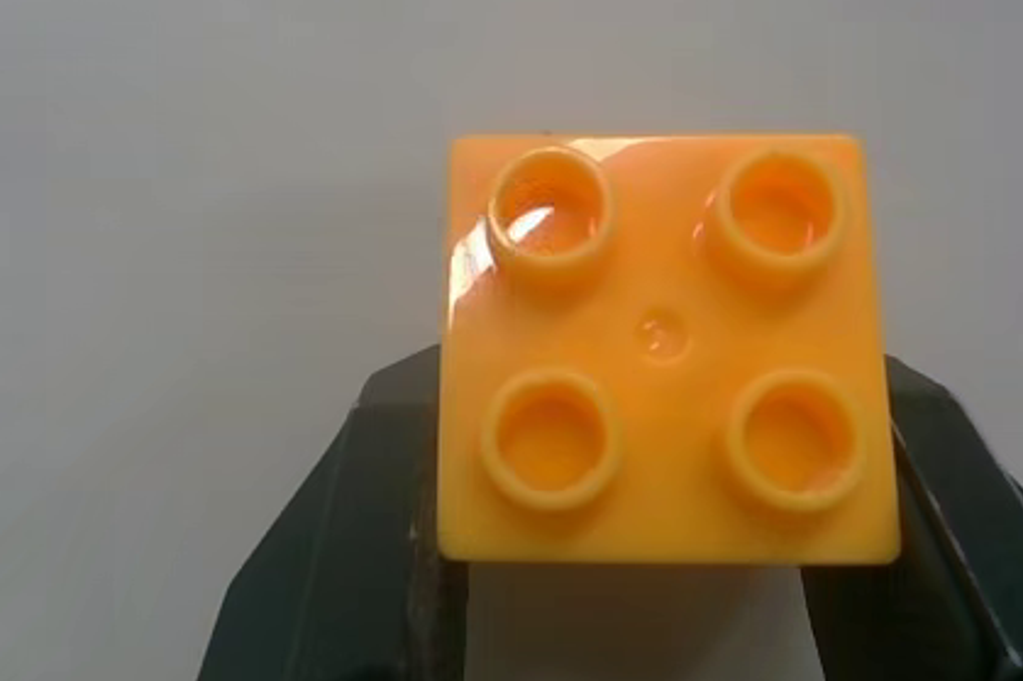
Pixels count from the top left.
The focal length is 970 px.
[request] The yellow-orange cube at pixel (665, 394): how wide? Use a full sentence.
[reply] The yellow-orange cube at pixel (665, 394) measures 3.3 centimeters across.
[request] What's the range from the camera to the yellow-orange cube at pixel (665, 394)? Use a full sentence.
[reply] In camera coordinates, the yellow-orange cube at pixel (665, 394) has a depth of 7.3 centimeters.
